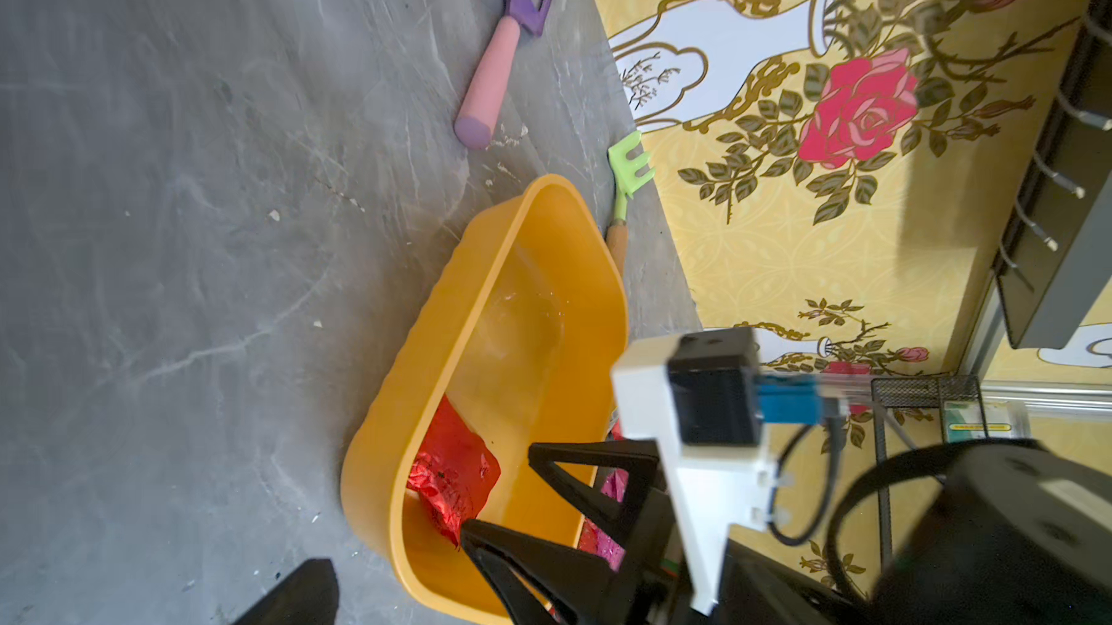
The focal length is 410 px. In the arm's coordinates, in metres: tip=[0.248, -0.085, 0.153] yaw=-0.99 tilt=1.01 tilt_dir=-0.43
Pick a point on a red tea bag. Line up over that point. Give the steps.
Red tea bag: pixel (456, 467)
Spot straight below the gripper: (255, 471)
Error right in the image ~ 0.092 m
Error up in the image ~ -0.013 m
Image right, in the arm's axes = (cos(yaw), sin(yaw)) = (cos(-0.99), sin(-0.99)) = (0.549, -0.836)
Image up, in the arm's axes = (-sin(yaw), cos(yaw)) = (0.836, 0.549)
Move = error right * image right + error up * image up = 0.092 * (0.549, -0.836) + (-0.013) * (0.836, 0.549) = (0.040, -0.084) m
Goal = tip + move = (0.248, -0.085) + (0.040, -0.084) = (0.288, -0.169) m
Length of the move = sqrt(0.040**2 + (-0.084)**2) = 0.093 m
Lined up before the move (within 0.02 m)? 0.093 >= 0.02, so no
